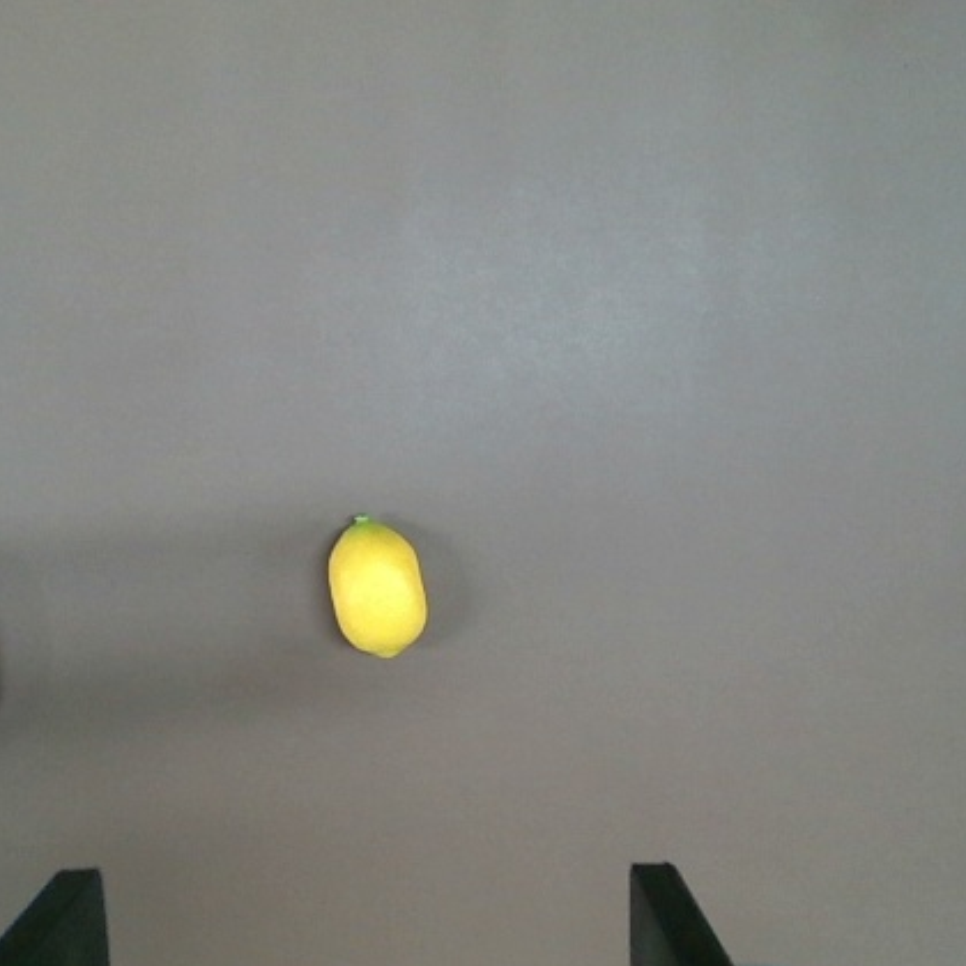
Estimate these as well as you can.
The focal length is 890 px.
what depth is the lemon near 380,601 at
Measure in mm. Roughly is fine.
I'd say 551 millimetres.
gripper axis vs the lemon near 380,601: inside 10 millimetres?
no
